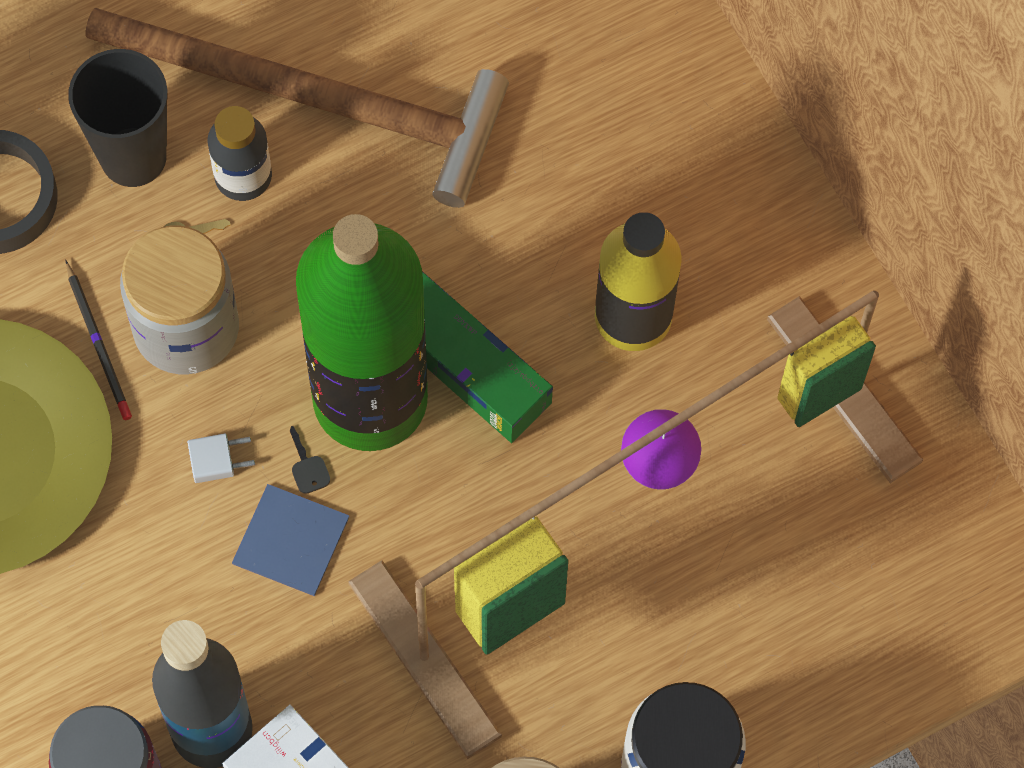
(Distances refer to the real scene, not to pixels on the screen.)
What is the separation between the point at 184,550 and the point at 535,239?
14.41 inches

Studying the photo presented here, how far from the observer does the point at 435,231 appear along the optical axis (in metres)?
2.40

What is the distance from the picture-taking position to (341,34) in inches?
96.95

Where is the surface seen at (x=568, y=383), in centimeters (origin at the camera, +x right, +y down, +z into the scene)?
(4.3, 0.0, 236.0)

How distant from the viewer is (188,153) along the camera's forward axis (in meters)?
2.42

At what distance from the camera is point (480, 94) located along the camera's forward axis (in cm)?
241.6

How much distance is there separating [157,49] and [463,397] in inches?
14.79

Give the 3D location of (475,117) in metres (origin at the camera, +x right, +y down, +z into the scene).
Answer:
(-0.028, -0.208, 2.409)

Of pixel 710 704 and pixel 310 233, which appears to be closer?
pixel 710 704

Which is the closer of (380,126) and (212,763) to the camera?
(212,763)

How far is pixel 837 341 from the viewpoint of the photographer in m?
2.18

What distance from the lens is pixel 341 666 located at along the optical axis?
2279 mm

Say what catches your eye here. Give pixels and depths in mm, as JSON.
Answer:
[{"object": "tile", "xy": [290, 540], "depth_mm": 2308}, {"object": "pencil", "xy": [98, 344], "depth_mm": 2359}]

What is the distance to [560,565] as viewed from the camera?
83.48 inches

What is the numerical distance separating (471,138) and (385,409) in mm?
261

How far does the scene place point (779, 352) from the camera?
215.8 centimetres

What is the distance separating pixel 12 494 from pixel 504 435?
1.223 ft

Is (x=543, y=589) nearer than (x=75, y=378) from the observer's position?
Yes
